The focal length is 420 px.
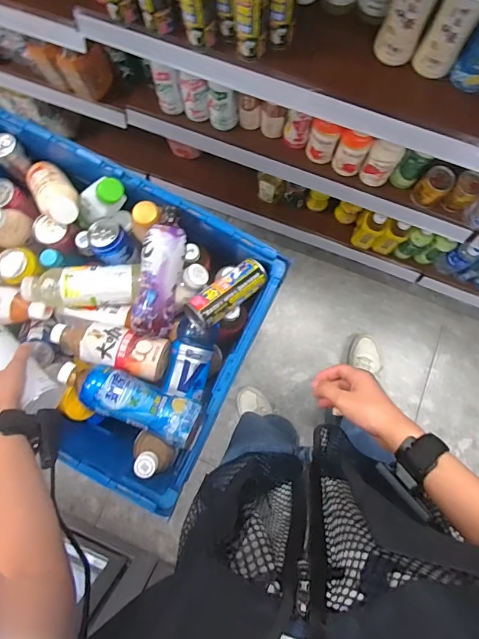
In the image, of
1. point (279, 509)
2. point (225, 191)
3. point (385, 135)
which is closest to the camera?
point (279, 509)

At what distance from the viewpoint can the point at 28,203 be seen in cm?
77.2

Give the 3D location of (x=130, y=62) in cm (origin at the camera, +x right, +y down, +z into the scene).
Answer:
(-25.6, -60.9, 92.0)

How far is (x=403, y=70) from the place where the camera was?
0.68m

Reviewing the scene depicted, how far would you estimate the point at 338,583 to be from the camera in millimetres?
300

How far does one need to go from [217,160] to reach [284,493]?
1025 mm

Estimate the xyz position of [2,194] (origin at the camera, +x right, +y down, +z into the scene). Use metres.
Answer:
(-0.429, -0.232, 0.750)

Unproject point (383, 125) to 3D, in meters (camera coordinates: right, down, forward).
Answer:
(0.284, -0.388, 0.773)

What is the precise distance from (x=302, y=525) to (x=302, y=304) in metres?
1.03

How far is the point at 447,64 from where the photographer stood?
0.61 m

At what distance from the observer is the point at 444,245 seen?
3.441 ft

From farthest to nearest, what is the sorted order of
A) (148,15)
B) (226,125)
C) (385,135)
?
(226,125) → (385,135) → (148,15)

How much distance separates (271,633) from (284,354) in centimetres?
113.1

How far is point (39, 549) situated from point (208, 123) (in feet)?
2.87

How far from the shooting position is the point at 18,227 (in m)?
0.73

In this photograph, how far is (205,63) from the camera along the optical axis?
763 mm

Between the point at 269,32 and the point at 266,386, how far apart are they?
1.00 meters

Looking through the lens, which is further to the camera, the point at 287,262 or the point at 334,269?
the point at 334,269

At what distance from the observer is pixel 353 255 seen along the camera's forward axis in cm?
135.2

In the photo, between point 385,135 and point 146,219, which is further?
point 385,135

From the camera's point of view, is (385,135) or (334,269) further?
(334,269)

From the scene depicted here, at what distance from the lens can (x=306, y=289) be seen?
4.511 ft

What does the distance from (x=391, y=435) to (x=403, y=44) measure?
1.919ft
